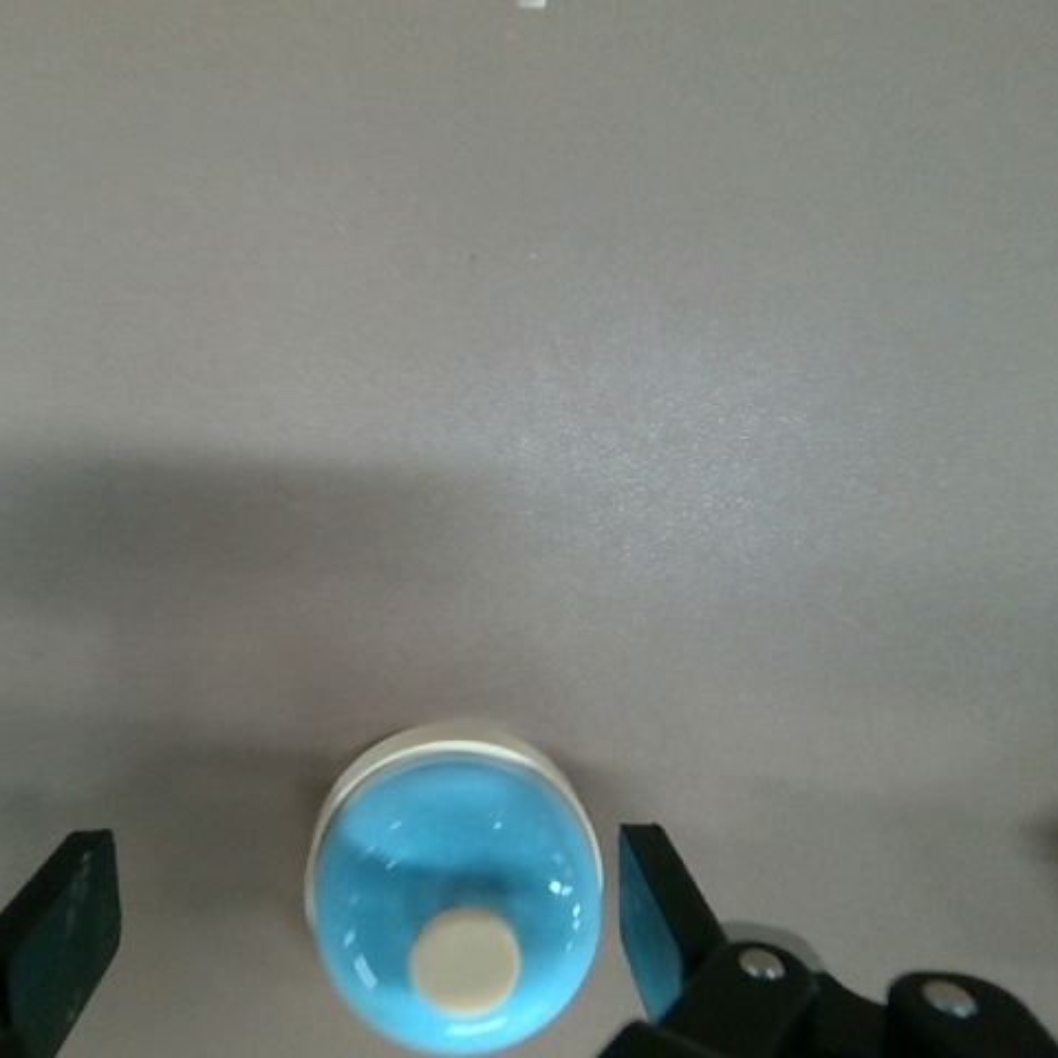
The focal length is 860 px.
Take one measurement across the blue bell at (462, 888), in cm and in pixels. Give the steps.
True span ≈ 5.8 cm
Edge pixels: (307, 888), (600, 888)
Span in the image = 600 − 307 = 293 px
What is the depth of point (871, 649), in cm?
19.2
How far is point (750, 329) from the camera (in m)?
0.188
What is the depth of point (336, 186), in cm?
18.5
